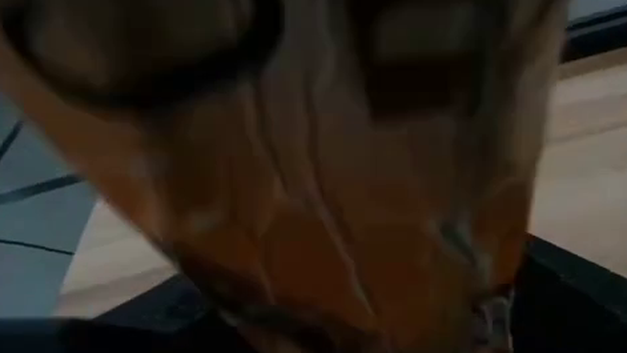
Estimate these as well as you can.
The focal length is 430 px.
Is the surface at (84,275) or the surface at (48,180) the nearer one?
the surface at (84,275)
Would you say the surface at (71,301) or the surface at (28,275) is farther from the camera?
the surface at (28,275)
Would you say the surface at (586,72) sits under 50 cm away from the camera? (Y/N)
Y
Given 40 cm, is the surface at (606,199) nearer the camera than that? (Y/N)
Y
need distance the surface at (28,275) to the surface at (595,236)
174.8 cm
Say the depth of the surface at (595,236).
19.4 cm
